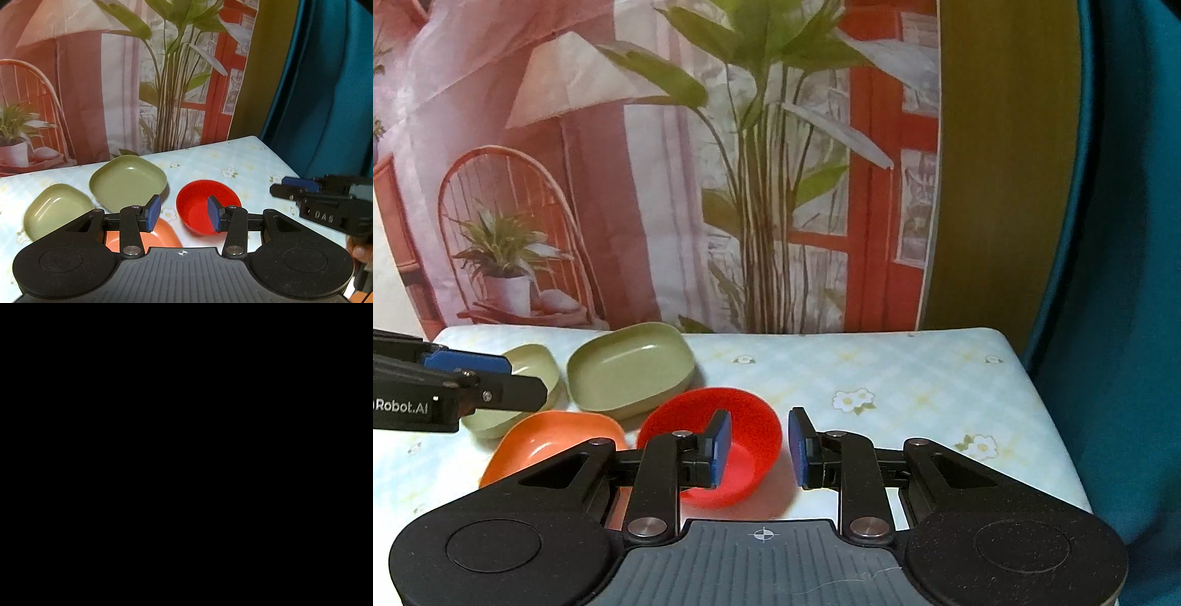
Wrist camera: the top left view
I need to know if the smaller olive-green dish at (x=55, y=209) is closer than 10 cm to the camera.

No

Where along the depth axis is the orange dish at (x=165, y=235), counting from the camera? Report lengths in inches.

It's about 10.6 in away.

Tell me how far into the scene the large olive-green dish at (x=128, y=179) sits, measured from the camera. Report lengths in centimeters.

I'd say 36.7 cm.

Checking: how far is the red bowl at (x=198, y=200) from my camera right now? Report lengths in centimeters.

Roughly 33.7 cm.

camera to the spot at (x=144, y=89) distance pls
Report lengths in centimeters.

Looks like 40.3 cm.

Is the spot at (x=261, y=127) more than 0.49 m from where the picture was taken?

Yes

